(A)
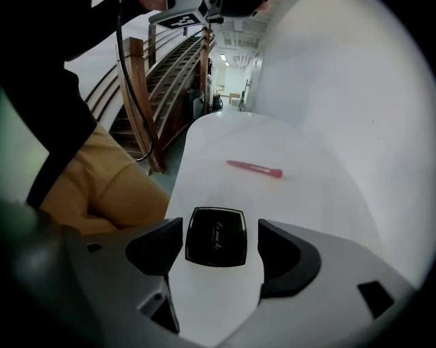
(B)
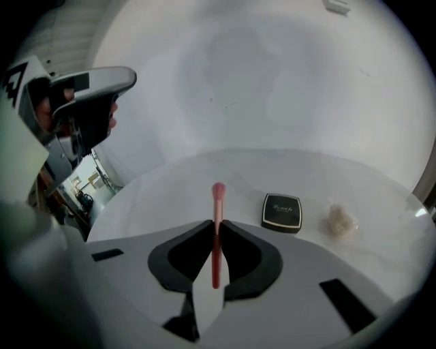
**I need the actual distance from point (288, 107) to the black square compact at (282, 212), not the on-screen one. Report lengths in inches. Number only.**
12.8

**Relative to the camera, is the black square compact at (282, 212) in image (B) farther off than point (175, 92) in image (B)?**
No

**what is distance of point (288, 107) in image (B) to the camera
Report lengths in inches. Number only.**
10.6

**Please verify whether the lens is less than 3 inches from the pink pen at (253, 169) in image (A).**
No

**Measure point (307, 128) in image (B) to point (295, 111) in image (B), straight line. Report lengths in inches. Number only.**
3.0

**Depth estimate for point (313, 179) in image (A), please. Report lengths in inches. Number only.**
7.7

